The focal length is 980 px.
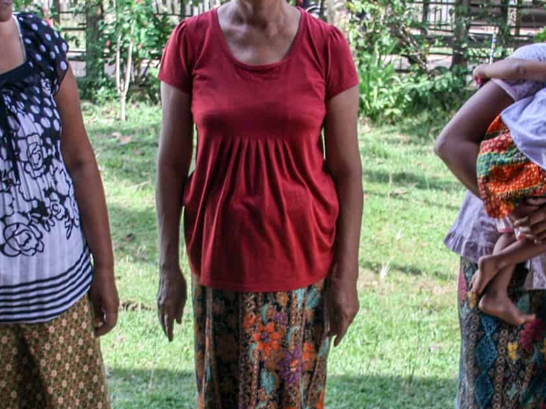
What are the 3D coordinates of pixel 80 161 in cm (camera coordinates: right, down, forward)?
(-50, -11, 259)

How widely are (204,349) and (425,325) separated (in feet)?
8.02

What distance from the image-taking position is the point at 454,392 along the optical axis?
165 inches

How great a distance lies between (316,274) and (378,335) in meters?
2.25

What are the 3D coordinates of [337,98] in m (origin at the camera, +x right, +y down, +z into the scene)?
(0.17, -0.27, 2.57)

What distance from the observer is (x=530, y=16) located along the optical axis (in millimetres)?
9796

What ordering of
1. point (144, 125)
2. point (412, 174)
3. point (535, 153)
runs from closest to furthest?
point (535, 153)
point (412, 174)
point (144, 125)

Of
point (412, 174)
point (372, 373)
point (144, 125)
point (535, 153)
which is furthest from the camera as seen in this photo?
point (144, 125)

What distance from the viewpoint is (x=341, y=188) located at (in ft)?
8.70

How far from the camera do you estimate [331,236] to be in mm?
2657

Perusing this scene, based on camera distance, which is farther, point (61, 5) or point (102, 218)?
point (61, 5)

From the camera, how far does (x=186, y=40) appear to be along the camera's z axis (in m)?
2.54

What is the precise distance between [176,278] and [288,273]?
35 cm

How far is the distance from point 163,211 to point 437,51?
778 cm

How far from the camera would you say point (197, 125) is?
254 cm

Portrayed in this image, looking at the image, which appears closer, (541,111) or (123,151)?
(541,111)

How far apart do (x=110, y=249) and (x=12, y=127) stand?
445mm

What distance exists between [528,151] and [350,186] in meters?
0.53

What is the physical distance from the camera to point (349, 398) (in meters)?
4.11

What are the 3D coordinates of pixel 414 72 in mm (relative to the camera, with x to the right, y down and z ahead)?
(1439, -1342, 10021)

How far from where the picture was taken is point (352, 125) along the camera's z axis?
8.60ft

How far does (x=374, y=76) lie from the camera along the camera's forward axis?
970 cm

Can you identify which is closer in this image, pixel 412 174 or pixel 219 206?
pixel 219 206
